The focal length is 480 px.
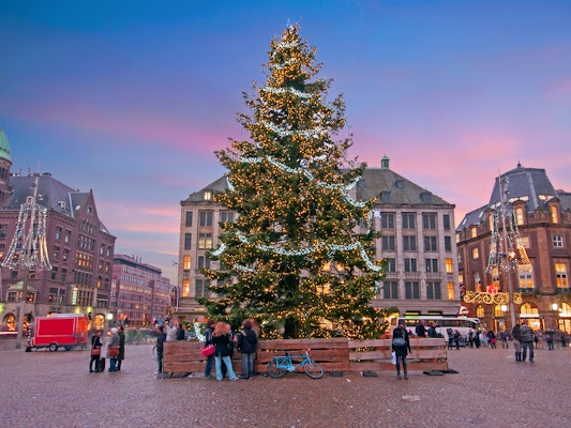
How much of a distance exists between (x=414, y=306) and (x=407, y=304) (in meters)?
0.88

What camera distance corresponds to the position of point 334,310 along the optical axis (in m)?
19.0

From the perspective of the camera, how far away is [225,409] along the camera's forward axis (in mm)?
10906

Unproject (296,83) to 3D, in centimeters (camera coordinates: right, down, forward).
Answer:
(54, -650, 2387)

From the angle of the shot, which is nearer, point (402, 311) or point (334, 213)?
point (334, 213)

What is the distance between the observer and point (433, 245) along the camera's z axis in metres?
65.6

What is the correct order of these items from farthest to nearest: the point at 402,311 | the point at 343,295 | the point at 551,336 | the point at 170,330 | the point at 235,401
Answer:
the point at 402,311 → the point at 551,336 → the point at 170,330 → the point at 343,295 → the point at 235,401

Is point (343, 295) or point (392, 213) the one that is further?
point (392, 213)

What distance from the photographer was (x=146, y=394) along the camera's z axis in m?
13.6

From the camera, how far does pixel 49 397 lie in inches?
516

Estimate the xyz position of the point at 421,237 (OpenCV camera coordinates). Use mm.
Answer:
(18825, 3183, 65722)

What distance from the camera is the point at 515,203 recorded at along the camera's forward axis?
227 ft

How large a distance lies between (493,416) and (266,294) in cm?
1165

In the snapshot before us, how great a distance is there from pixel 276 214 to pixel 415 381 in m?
8.49

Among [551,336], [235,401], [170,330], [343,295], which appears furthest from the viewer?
[551,336]

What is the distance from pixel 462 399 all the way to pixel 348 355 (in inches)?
224

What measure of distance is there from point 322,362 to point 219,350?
3779mm

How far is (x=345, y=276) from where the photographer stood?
20939 millimetres

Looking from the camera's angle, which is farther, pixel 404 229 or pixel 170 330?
pixel 404 229

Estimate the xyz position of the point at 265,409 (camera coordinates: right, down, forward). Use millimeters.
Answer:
(-460, 4434, 10867)

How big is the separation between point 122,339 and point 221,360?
6.39 meters

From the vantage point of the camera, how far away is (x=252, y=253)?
19448mm

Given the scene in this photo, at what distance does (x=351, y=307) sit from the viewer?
62.4 ft
